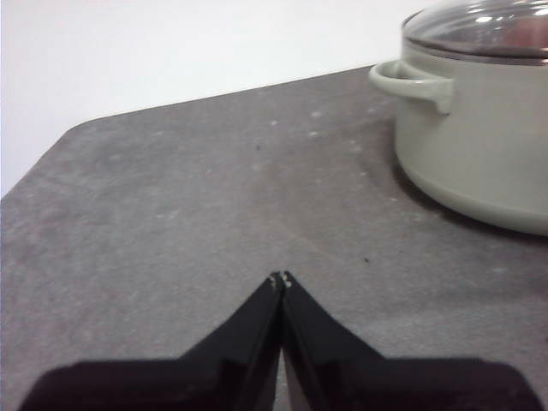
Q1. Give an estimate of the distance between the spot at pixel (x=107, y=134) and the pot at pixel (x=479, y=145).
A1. 594 millimeters

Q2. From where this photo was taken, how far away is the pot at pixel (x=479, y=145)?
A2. 267 millimeters

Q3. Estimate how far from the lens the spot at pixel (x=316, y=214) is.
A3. 369 millimeters

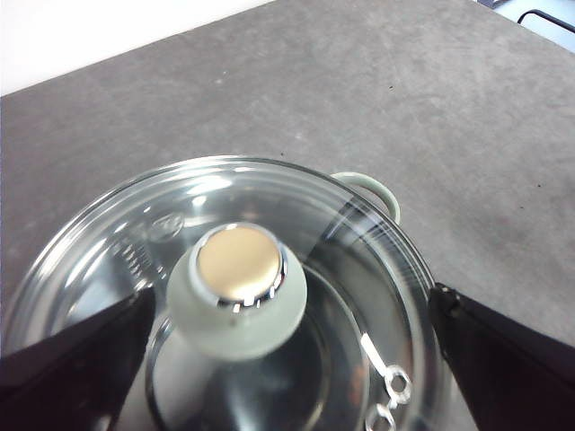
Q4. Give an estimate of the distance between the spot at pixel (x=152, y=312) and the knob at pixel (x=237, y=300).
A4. 68 millimeters

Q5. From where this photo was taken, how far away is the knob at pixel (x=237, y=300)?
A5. 190 millimeters

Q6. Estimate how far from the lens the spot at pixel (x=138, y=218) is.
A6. 282 millimeters

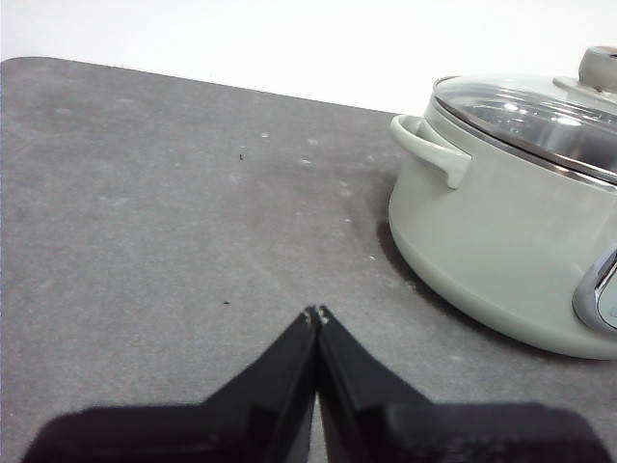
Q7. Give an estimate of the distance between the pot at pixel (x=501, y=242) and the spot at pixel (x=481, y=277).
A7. 29 millimeters

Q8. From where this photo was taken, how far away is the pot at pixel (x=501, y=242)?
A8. 281 millimeters

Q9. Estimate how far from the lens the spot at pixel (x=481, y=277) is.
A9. 296 millimeters

